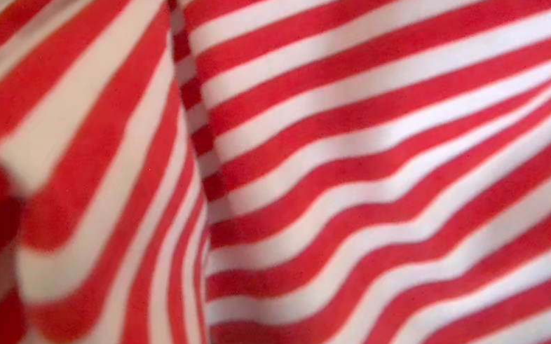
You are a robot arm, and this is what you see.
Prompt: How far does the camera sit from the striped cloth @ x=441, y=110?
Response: approx. 3.9 in

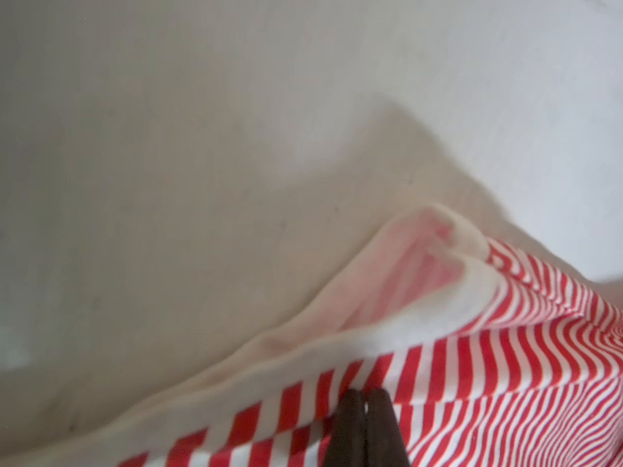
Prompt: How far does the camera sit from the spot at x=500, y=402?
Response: approx. 5.1 in

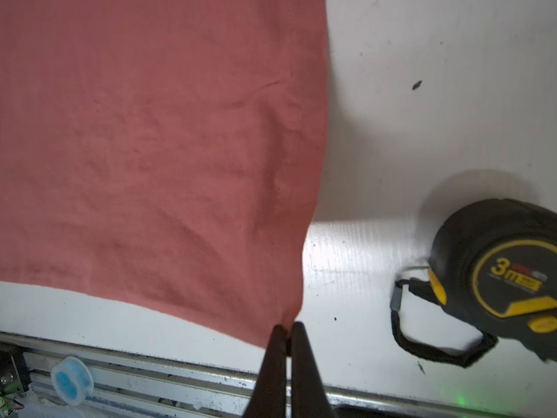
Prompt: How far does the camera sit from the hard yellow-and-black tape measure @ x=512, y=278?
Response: approx. 4.3 in

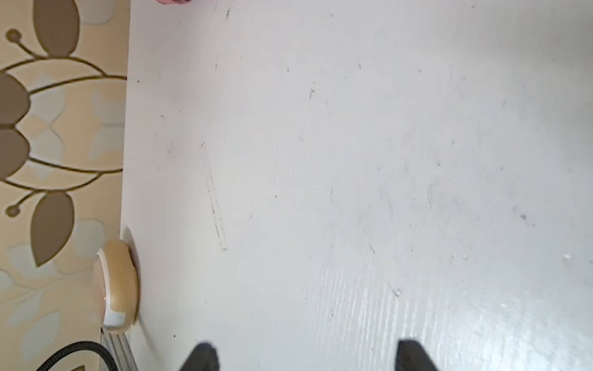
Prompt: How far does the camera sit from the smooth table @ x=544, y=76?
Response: approx. 5.3 in

